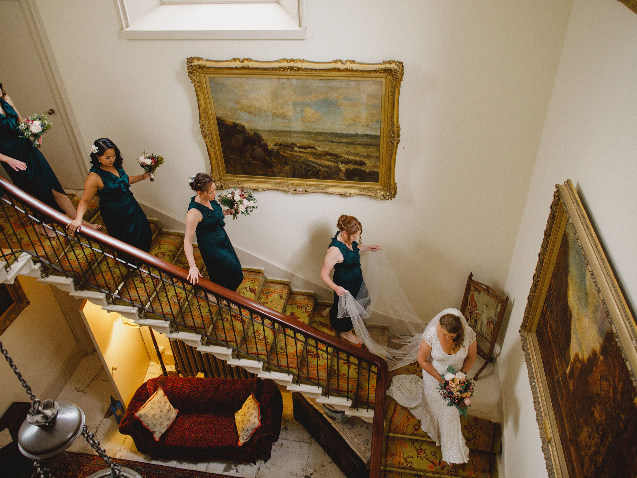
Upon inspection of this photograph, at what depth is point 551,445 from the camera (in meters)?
2.80

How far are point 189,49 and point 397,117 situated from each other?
2.12 meters

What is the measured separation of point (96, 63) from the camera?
4683 millimetres

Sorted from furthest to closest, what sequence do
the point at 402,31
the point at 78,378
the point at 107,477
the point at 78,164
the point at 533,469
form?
the point at 78,378
the point at 78,164
the point at 402,31
the point at 533,469
the point at 107,477

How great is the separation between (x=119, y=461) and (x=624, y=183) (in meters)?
6.22

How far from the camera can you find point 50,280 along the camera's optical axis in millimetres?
4541

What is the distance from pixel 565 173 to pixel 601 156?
2.26 feet

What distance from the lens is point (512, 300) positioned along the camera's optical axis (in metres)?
4.55

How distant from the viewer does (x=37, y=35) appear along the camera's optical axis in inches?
185

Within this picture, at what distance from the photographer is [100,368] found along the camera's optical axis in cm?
715

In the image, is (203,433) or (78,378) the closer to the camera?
(203,433)

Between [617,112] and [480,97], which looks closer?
[617,112]

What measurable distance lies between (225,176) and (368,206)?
164 centimetres

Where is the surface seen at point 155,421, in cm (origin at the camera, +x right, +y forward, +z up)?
(-202, 557, -226)

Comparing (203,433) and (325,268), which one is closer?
(325,268)

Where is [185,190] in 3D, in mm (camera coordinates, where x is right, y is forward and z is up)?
(-1579, 5364, 577)

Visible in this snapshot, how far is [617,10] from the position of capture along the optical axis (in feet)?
8.22

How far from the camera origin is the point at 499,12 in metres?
3.64

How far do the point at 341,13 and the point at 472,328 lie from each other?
357 cm

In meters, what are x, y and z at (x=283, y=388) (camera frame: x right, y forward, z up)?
(-0.52, 6.63, -2.20)

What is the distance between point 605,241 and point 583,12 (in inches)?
70.7

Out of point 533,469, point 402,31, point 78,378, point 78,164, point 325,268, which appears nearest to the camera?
point 533,469

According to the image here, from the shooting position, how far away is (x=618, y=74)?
2419 mm
